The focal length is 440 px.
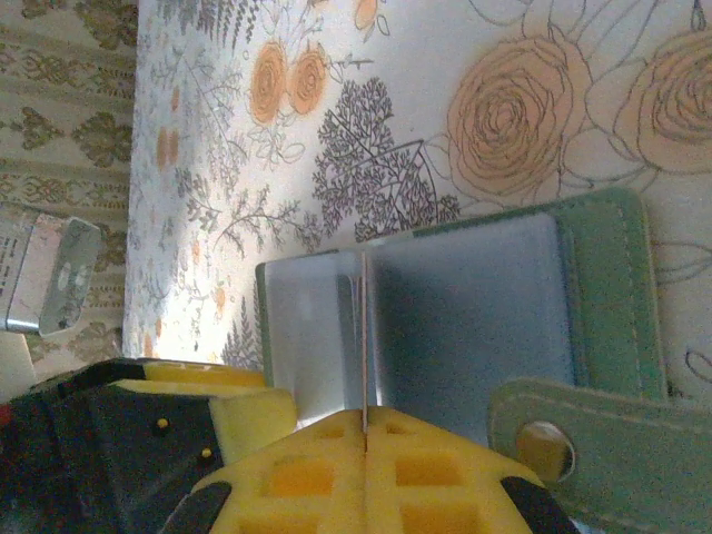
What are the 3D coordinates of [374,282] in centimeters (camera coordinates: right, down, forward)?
(0.4, 0.5, 12.9)

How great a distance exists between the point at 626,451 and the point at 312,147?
156 millimetres

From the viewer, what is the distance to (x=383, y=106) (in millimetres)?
147

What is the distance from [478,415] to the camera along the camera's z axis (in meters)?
0.10

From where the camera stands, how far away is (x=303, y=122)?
190 mm

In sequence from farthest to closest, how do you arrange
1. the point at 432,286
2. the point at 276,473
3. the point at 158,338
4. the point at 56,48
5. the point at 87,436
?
1. the point at 56,48
2. the point at 158,338
3. the point at 87,436
4. the point at 432,286
5. the point at 276,473

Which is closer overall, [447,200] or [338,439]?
[338,439]

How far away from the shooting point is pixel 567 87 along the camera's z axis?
0.318 feet

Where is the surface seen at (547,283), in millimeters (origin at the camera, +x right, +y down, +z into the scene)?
(37, 3, 86)

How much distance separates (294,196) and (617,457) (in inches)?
6.36

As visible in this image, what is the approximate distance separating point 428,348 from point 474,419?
0.81 inches

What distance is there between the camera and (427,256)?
0.11 m

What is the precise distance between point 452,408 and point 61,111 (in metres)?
0.60

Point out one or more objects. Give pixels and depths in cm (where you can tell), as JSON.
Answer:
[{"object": "open card holder", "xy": [606, 289], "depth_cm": 8.2}, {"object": "thin sheet", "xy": [364, 322]}]

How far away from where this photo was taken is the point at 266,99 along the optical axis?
0.22 m

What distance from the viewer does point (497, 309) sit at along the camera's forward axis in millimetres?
95

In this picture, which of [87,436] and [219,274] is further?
[219,274]

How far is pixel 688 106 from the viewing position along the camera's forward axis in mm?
79
